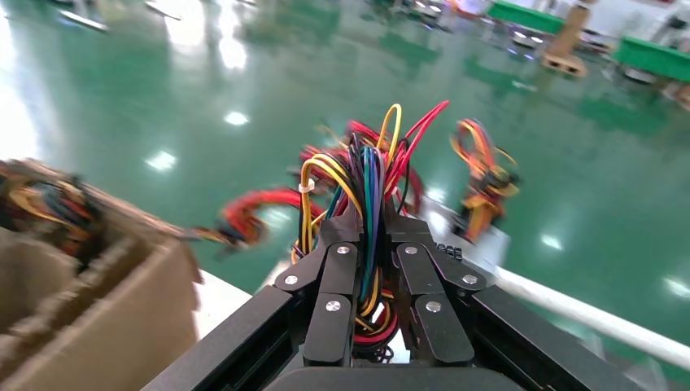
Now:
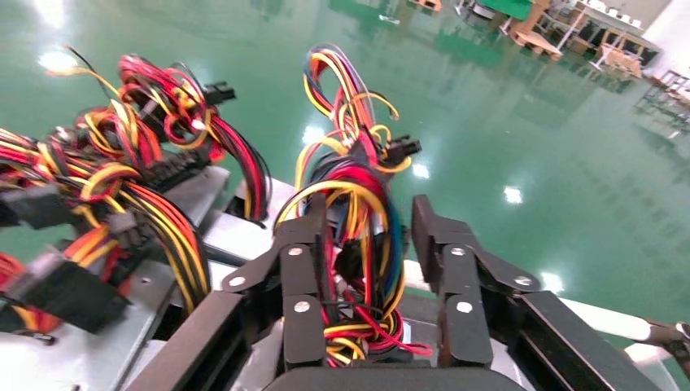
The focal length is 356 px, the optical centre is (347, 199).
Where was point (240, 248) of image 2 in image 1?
hidden
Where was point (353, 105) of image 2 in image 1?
[486, 154]
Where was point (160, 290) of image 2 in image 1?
hidden
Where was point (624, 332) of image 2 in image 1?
out of view
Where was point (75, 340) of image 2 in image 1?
hidden
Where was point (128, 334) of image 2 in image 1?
hidden
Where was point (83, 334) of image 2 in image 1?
hidden
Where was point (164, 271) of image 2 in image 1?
hidden
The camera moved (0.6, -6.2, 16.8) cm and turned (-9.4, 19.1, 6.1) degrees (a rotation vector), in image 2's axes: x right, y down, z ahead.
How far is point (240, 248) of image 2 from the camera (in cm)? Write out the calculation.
In image 1: hidden, so can't triangulate
Depth ≈ 22.8 cm
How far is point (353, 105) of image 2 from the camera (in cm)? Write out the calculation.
In image 1: (486, 154)
Lens distortion: small
Without the rotation = (486, 154) rotated by (9.4, -19.1, -6.1) degrees = (355, 90)
Disparity in y = 90 − 105 = -15 px
Pixels from centre = 90 − 199 = -109 px
Depth = (focal length × move down − pixels from centre × move ahead) ÷ disparity = (356 × (-6.2) − (-109) × 16.8) ÷ (-15) = (-2207.2 − (-1831.2)) ÷ (-15) = -376 ÷ (-15) = 25.1 cm
